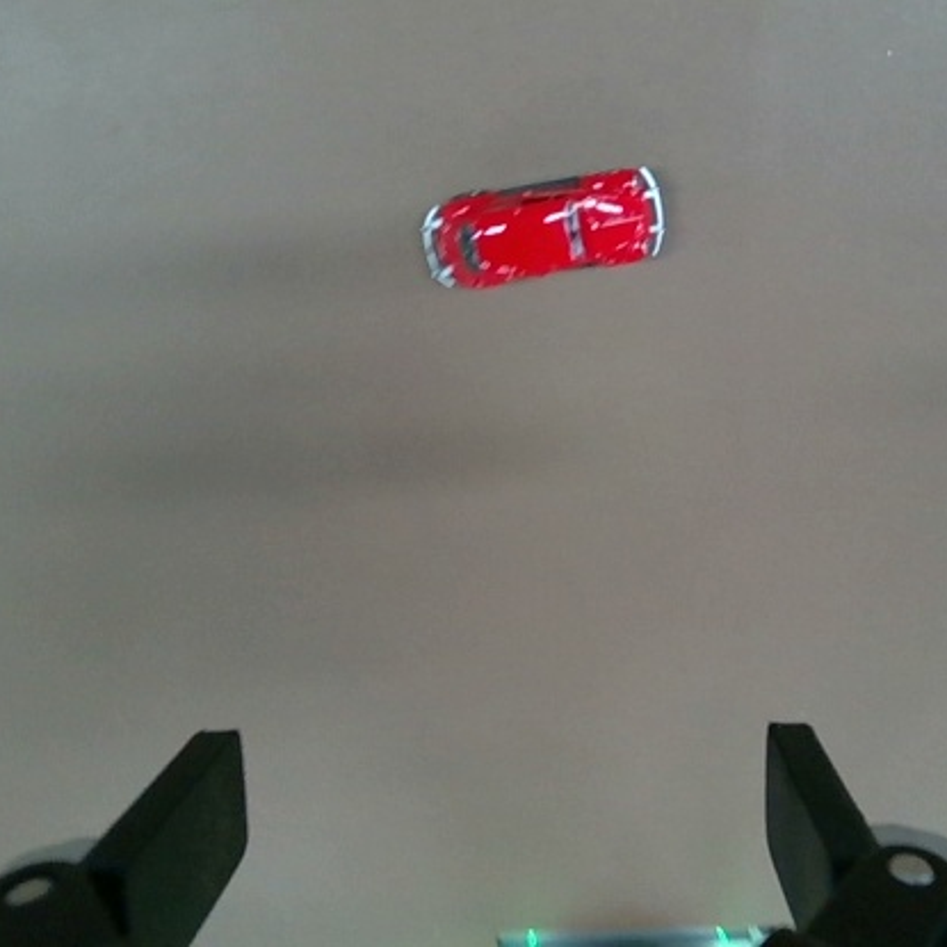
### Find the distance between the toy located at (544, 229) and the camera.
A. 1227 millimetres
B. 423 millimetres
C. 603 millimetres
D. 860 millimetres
B

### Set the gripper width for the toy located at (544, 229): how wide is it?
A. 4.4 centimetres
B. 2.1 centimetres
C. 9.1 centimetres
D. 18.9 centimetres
A

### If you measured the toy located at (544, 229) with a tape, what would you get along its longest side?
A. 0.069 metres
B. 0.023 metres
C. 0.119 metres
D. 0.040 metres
C

